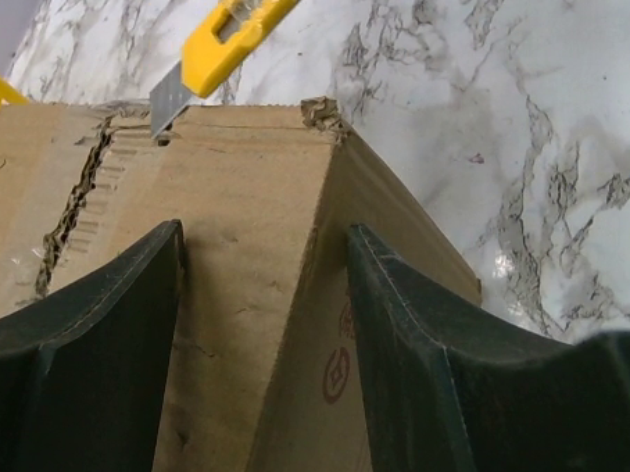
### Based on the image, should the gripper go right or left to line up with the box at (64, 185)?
left

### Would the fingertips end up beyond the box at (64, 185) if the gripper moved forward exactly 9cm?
yes

